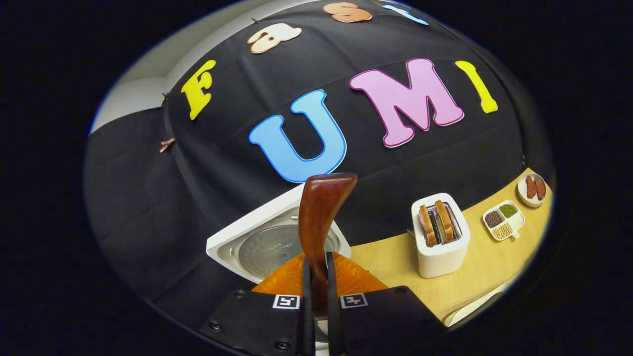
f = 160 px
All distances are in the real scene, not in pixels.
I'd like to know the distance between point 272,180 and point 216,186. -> Around 271 millimetres.
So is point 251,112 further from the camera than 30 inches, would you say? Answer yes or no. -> No.
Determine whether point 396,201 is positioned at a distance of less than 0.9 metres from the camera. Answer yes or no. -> Yes.
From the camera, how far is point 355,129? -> Around 497 millimetres.
